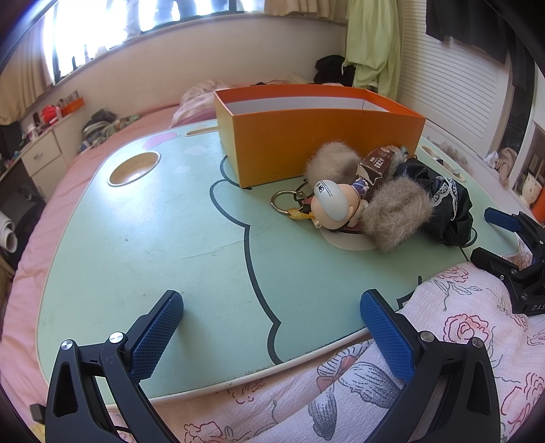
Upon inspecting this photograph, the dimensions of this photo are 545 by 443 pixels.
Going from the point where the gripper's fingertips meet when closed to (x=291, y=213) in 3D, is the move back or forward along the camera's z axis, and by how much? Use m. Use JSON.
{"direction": "forward", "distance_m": 0.030}

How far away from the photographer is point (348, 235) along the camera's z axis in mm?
151

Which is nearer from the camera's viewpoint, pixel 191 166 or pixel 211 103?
pixel 191 166

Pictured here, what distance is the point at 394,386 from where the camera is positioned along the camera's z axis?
62 mm

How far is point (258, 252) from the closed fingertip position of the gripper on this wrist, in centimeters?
2.4

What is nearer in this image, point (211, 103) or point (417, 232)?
point (417, 232)

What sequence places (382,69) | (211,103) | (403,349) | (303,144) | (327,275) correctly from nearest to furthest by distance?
(403,349)
(327,275)
(303,144)
(211,103)
(382,69)

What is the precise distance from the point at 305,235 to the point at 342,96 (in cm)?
25.0

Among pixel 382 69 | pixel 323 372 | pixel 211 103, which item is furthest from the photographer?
pixel 382 69

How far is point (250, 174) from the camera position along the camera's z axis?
6.91 inches

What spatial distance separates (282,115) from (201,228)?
0.345 feet

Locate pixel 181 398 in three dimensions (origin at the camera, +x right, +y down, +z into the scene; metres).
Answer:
(-0.047, 0.088, 0.076)

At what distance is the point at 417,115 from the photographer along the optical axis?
0.19 m

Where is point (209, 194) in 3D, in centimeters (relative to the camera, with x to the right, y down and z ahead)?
(-5.6, -3.2, 18.1)

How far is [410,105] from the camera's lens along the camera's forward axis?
781 millimetres

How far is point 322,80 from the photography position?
3.453ft

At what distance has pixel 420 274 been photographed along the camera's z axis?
126 millimetres

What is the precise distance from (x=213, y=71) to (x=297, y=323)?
1.42 meters

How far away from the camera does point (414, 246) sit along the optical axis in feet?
0.47

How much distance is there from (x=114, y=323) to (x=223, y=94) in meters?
0.26

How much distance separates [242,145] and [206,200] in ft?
0.19

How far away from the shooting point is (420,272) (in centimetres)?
12.7

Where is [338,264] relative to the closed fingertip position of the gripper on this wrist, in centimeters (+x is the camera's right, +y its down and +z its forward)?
(4.4, -1.2, 0.3)

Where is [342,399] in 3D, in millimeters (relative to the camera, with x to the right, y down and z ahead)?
(31, 75, 68)

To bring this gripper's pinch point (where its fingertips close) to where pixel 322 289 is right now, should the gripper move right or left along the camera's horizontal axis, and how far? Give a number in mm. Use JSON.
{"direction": "right", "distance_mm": 30}

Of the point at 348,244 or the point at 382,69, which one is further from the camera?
the point at 382,69

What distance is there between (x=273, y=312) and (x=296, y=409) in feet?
0.19
